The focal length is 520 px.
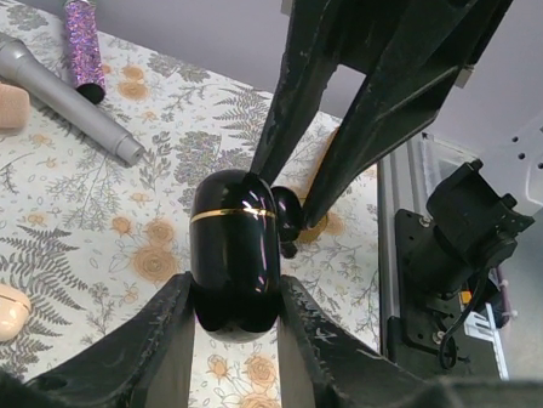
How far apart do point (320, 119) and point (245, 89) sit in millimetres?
118

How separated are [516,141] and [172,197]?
344mm

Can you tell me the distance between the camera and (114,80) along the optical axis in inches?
26.62

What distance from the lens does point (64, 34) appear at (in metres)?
0.711

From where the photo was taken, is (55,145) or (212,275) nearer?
(212,275)

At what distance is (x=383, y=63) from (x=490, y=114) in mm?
731

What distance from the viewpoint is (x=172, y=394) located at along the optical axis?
9.9cm

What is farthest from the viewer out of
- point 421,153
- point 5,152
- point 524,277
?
point 421,153

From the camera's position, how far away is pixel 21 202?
492 mm

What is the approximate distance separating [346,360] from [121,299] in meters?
0.403

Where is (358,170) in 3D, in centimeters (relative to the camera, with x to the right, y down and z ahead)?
(2.9, -1.1, 17.8)

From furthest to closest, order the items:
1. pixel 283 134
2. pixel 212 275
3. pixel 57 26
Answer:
pixel 57 26, pixel 283 134, pixel 212 275

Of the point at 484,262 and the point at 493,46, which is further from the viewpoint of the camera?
the point at 493,46

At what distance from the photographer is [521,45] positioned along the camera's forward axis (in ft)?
2.412

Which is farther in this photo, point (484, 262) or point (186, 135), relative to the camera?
point (186, 135)

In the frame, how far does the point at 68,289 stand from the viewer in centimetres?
44.5

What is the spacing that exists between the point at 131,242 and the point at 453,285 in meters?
0.339

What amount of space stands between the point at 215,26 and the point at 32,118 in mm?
310

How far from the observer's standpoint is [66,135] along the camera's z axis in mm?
577

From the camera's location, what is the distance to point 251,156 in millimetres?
661

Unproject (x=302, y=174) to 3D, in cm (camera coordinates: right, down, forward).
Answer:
(3.8, -3.7, 66.6)

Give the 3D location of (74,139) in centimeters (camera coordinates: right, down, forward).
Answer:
(-22.2, -7.3, 57.7)

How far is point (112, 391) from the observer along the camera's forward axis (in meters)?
0.066
